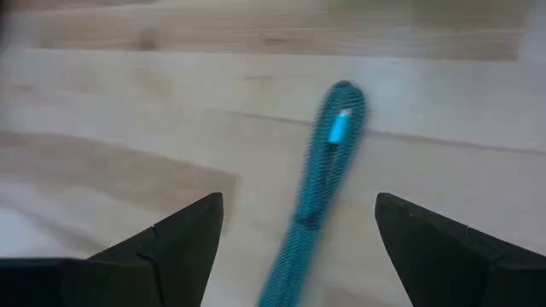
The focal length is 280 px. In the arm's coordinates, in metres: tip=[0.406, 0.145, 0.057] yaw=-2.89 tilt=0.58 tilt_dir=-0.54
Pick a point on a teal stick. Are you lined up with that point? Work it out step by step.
Teal stick: pixel (317, 182)
Going straight down, the gripper lands at: (338, 189)
Gap right in the image ~ -0.012 m
Gap up in the image ~ 0.004 m
Image right, in the arm's axes = (cos(yaw), sin(yaw)) = (cos(-2.89), sin(-2.89)) = (-0.969, -0.249)
Image up, in the arm's axes = (-sin(yaw), cos(yaw)) = (0.249, -0.969)
Move = gap right * image right + gap up * image up = -0.012 * (-0.969, -0.249) + 0.004 * (0.249, -0.969) = (0.013, -0.001) m
New position = tip + move = (0.406, 0.145) + (0.013, -0.001) = (0.419, 0.144) m
Distance to move = sqrt(0.013**2 + (-0.001)**2) = 0.013 m
Lined up (within 0.02 m)? 0.013 < 0.02, so yes
